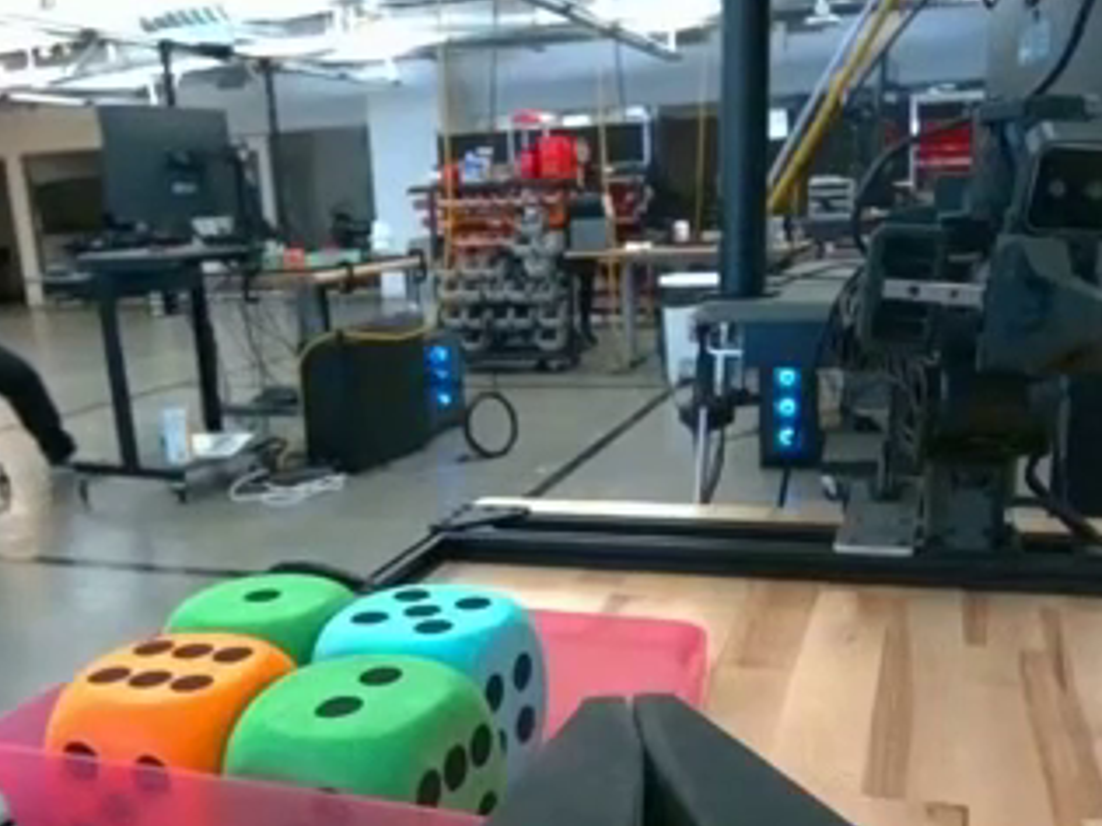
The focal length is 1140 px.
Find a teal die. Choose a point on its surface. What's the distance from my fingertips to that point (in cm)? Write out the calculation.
Where the fingertips would meet: at (636, 738), depth ≈ 11.0 cm
Teal die: at (463, 628), depth ≈ 47.6 cm
Forward = object depth - fingertip depth = 47.6 - 11.0 = 36.6 cm
Right of the fingertips ≈ -3.8 cm
Down from the fingertips ≈ 1.8 cm
Straight-line distance = sqrt(forward^2 + right^2 + down^2) = sqrt(36.6^2 + (-3.8)^2 + 1.8^2) = 36.8 cm
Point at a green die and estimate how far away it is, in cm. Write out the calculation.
Location: (369, 726)
Opposite edges: (253, 706), (496, 743)
Size in the image = sqrt((496 - 253)^2 + (743 - 706)^2) = 246 px
Real size ≈ 9.0 cm
Distance = focal length * real size / size in the image = 1140 * 9.0 / 246 = 41.7 cm
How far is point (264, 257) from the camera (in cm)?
469.1
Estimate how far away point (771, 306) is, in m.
1.10
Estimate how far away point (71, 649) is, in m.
3.15
